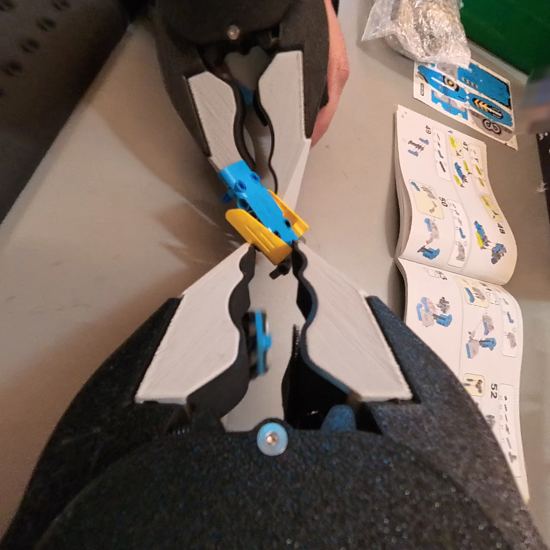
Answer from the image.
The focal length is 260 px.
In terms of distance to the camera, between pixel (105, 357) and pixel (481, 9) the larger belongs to pixel (481, 9).
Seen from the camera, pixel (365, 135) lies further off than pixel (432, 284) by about 3.9 cm.
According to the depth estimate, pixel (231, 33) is 13.0 cm from the camera.
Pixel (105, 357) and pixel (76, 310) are 3.2 cm apart.
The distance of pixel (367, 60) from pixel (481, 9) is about 20.1 cm.
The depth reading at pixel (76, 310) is 15.5 cm.
